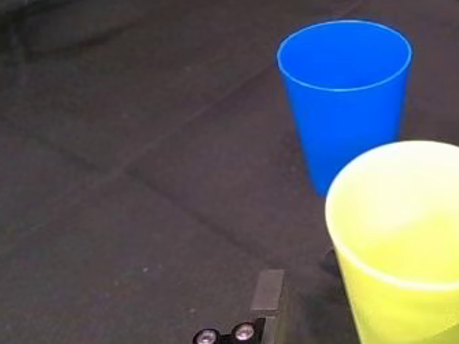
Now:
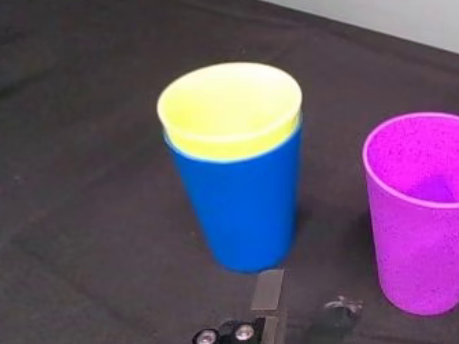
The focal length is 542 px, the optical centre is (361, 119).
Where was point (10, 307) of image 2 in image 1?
[132, 228]
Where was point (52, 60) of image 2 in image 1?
[144, 10]
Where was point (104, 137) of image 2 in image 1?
[200, 80]
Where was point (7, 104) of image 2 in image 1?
[107, 49]
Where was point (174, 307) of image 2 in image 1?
[283, 233]
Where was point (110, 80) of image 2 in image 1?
[199, 27]
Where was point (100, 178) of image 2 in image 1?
[201, 117]
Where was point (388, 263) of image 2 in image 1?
out of view
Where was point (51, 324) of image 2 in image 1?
[171, 243]
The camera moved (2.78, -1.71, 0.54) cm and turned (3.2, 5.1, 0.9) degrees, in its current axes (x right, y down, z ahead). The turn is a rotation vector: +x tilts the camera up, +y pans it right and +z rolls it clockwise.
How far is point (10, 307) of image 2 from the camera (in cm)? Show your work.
Same point in image 1: (132, 228)
Lens distortion: too large to triangulate
Depth by eye ≈ 25.8 cm
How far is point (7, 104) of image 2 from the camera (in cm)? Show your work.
Same point in image 1: (107, 49)
Lens distortion: too large to triangulate
Depth by eye ≈ 40.2 cm
